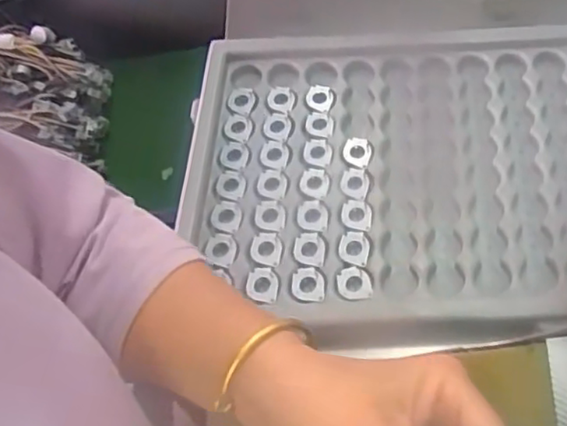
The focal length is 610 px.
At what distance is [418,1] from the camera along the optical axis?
0.719 metres

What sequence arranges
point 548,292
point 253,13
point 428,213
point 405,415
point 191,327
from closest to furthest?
point 405,415 < point 191,327 < point 548,292 < point 428,213 < point 253,13

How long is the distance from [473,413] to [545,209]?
281 millimetres

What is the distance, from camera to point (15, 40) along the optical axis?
0.948 metres

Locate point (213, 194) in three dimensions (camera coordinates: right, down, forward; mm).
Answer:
(-54, -17, 541)

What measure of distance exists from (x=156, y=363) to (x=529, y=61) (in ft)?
1.375

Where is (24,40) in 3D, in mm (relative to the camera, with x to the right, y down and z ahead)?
(-352, -248, 954)

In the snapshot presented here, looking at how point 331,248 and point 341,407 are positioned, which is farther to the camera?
point 331,248

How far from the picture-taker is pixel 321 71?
1.911 ft

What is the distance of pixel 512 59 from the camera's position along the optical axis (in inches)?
21.23

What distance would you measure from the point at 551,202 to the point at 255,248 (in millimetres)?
242

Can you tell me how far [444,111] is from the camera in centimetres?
53.6

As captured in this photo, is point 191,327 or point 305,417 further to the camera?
point 191,327

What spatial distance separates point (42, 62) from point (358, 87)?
1.889 ft

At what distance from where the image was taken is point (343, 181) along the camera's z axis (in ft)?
1.693

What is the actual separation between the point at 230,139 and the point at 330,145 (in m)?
0.089

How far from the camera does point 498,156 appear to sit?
494 millimetres

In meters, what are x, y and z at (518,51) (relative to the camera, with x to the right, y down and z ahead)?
(0.222, -0.155, 0.538)

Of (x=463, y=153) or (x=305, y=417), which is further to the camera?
(x=463, y=153)

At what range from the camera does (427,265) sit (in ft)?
1.515

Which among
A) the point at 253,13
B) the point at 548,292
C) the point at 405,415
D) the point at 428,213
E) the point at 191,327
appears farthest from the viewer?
the point at 253,13

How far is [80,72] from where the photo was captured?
0.984 meters

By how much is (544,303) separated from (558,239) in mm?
62
